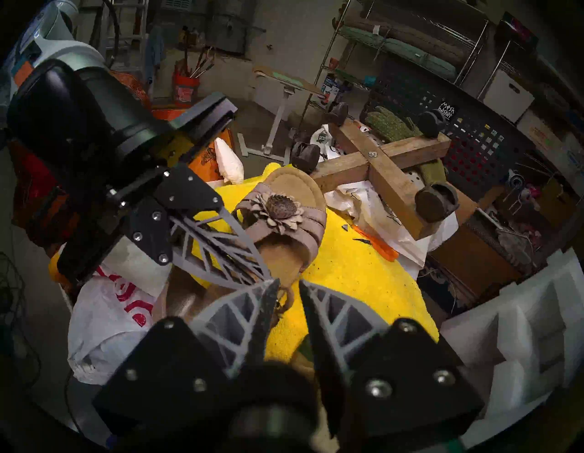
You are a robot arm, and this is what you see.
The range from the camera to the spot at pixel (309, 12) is 2.32 m.
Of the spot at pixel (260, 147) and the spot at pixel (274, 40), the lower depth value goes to the spot at pixel (260, 147).
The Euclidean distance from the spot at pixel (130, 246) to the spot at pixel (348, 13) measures 2.97 m.
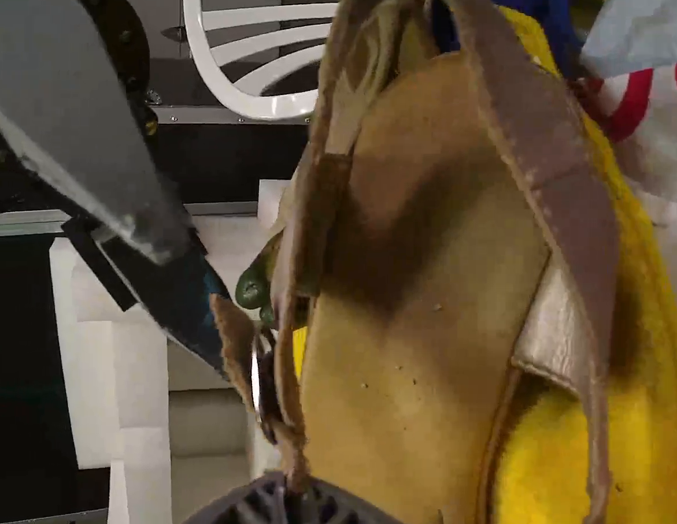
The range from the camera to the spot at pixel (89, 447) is 1.19 m.
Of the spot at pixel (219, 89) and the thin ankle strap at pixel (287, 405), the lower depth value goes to the thin ankle strap at pixel (287, 405).
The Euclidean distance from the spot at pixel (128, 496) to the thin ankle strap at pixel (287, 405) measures 1.04 m.
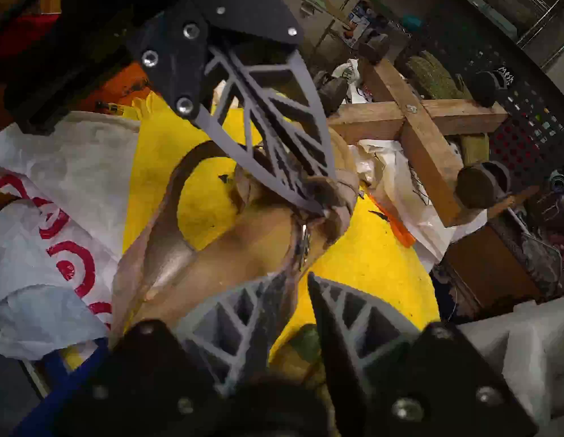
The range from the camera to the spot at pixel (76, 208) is 0.18 m.
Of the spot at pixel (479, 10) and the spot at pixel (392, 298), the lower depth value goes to the spot at pixel (392, 298).
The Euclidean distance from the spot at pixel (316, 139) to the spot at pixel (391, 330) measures 0.08 m.
